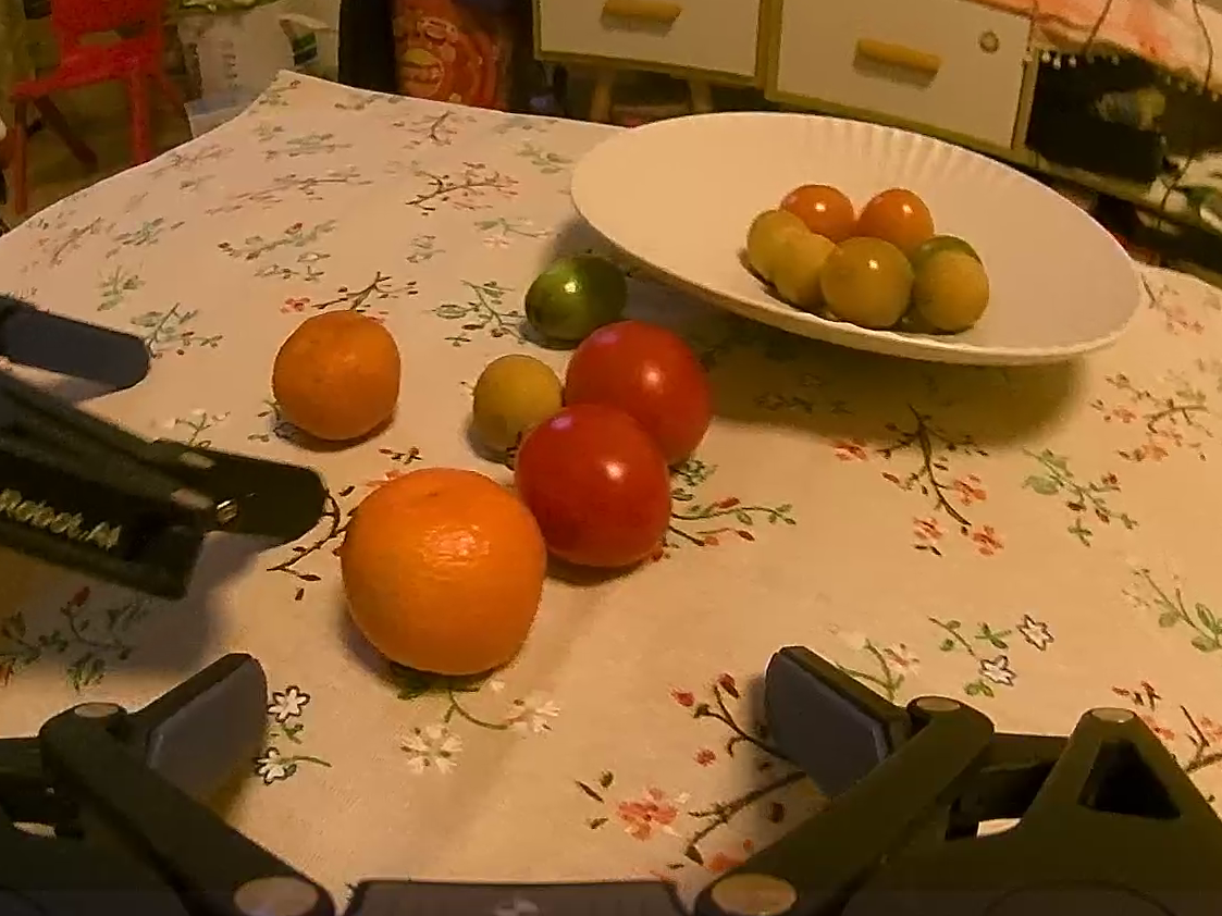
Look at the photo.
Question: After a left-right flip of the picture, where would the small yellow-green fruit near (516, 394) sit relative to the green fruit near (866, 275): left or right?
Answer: right

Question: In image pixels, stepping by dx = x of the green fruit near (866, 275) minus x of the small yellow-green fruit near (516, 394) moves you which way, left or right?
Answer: right

